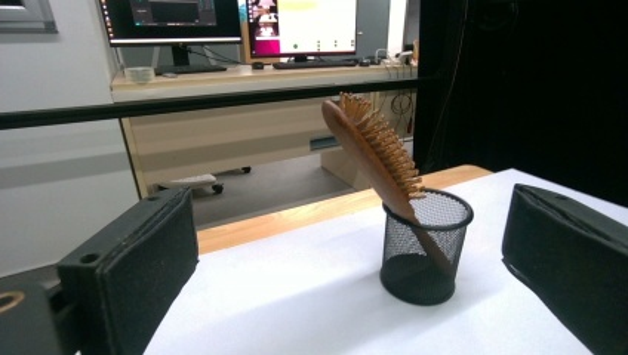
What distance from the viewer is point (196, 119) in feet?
4.43

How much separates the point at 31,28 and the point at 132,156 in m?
0.50

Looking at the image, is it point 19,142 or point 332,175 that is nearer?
point 19,142

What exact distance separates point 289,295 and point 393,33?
5.22 m

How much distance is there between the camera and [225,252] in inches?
16.72

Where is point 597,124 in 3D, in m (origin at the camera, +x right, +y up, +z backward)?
(1.016, 0.186, -1.135)

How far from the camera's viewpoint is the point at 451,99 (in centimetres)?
144.3

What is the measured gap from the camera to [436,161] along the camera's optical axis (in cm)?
157.6

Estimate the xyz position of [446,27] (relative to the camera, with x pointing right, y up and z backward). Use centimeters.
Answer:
(57.4, 64.4, -136.9)

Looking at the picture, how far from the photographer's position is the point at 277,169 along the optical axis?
2321 mm

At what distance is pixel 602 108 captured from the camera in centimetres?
111.1

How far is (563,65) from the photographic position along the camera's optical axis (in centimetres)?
119.6

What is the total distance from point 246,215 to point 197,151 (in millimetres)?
473

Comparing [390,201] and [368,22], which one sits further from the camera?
[368,22]

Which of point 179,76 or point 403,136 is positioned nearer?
point 179,76

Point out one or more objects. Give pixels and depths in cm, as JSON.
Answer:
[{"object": "cup", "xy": [424, 244], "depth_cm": 30.7}]

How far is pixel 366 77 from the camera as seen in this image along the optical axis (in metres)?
1.58

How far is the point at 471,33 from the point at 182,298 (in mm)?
1522
